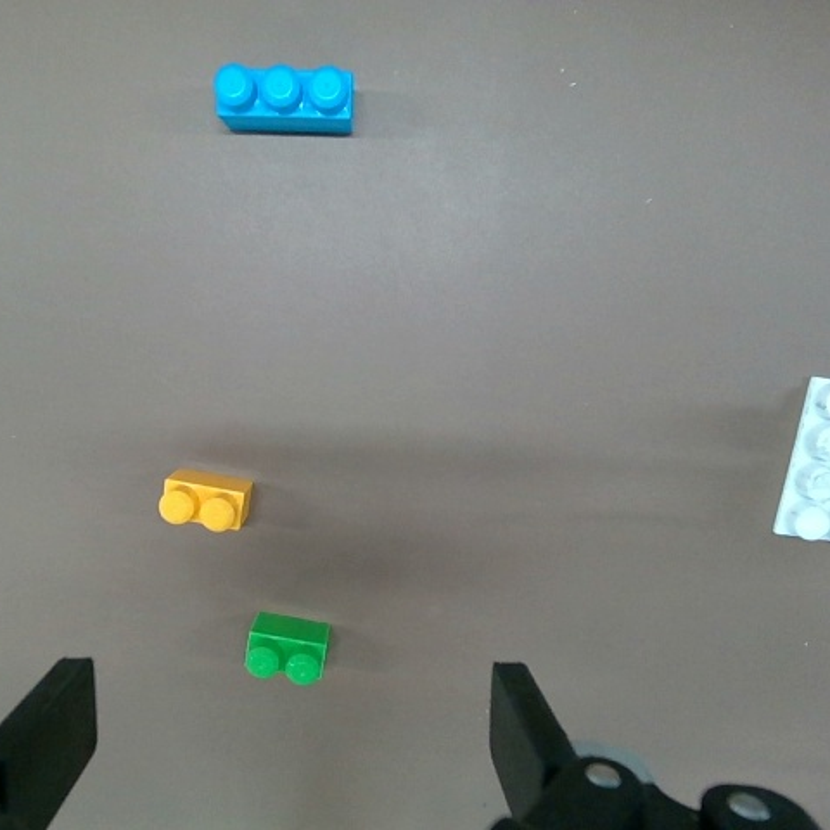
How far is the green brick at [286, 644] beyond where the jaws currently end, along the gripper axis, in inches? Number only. 14.0
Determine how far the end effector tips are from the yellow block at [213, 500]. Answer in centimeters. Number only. 34.7
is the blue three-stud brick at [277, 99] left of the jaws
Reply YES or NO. YES
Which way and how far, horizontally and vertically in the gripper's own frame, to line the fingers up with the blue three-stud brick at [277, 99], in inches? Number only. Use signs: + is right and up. [-1.3, 10.0]
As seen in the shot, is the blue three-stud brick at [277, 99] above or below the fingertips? above
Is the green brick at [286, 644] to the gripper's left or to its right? left
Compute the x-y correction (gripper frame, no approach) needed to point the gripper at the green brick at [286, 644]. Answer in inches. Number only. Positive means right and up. [-1.3, -5.7]
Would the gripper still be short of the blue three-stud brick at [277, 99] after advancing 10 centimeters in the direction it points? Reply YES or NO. YES
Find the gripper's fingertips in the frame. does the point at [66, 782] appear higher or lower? lower
